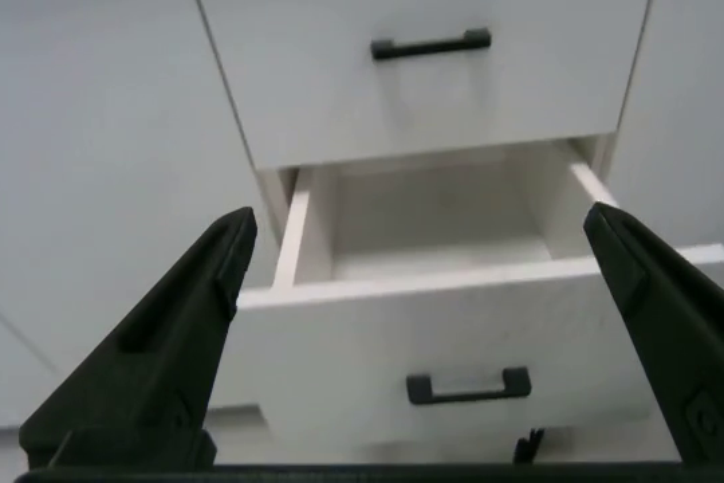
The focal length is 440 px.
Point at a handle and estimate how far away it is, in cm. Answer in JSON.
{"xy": [476, 39], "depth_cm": 35.5}
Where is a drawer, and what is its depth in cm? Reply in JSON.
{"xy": [333, 106], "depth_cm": 40.2}
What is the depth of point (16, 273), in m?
0.518
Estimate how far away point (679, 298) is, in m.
0.096
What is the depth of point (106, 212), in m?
0.467
